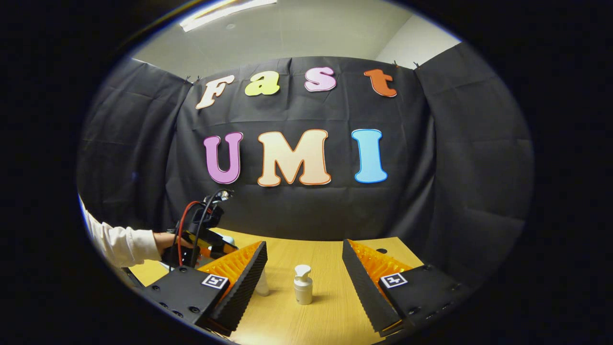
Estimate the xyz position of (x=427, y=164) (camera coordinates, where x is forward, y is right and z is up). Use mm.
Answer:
(648, 672, 86)

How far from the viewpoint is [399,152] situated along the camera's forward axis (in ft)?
2.247

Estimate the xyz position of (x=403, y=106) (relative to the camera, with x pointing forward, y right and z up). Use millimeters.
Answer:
(692, 595, 491)

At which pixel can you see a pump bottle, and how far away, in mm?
(302, 285), 269 mm

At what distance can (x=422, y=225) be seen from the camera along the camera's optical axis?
65.6 cm

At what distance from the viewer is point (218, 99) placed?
0.871m

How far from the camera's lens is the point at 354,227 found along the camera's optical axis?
0.724 meters

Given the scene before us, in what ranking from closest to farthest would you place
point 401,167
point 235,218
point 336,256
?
point 336,256
point 401,167
point 235,218

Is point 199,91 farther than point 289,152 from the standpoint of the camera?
Yes

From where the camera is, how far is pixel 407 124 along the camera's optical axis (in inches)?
26.82

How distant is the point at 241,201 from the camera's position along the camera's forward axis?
2.578ft

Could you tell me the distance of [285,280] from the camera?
42.9cm

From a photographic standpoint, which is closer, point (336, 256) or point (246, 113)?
point (336, 256)

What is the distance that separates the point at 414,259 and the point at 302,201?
2.053ft

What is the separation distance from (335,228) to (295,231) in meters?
0.213

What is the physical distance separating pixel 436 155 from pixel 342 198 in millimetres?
639

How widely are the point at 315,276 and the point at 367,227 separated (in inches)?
16.08

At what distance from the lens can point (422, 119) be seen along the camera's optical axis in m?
0.656
